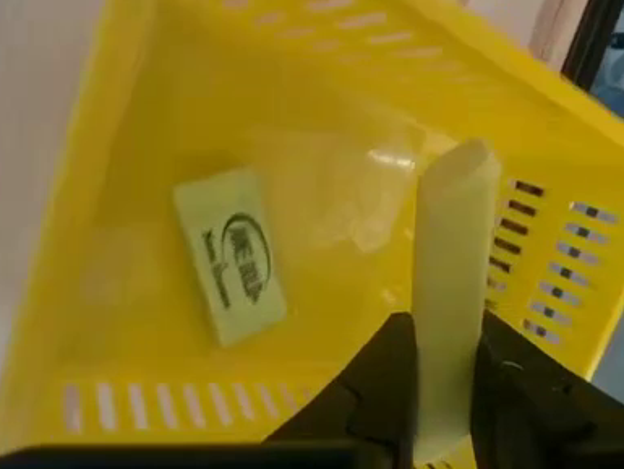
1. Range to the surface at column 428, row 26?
3.9 inches
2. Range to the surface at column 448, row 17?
3.7 inches
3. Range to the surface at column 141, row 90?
5.2 inches
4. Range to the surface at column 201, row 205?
5.7 inches
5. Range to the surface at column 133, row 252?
5.7 inches
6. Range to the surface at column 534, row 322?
6.2 inches
